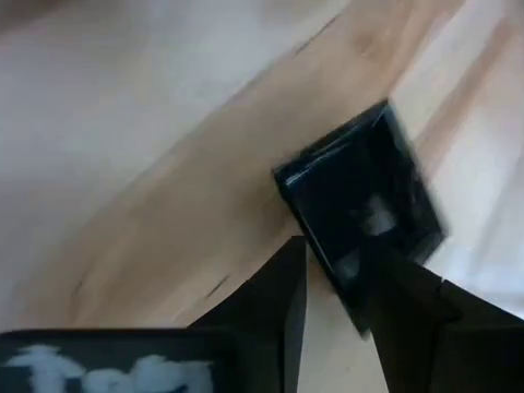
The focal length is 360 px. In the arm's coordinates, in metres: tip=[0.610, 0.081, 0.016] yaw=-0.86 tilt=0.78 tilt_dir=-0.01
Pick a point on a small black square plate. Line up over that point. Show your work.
Small black square plate: pixel (369, 202)
Going straight down, the gripper lands at: (327, 257)
Error right in the image ~ 0.018 m
Error up in the image ~ 0.020 m
Image right, in the arm's axes = (cos(yaw), sin(yaw)) = (cos(-0.86), sin(-0.86)) = (0.652, -0.758)
Image up, in the arm's axes = (-sin(yaw), cos(yaw)) = (0.758, 0.652)
Move = error right * image right + error up * image up = 0.018 * (0.652, -0.758) + 0.020 * (0.758, 0.652) = (0.027, -0.001) m
New position = tip + move = (0.610, 0.081) + (0.027, -0.001) = (0.637, 0.080) m
Distance to move = sqrt(0.027**2 + (-0.001)**2) = 0.027 m
Already lined up (within 0.02 m)? 0.027 >= 0.02, so no
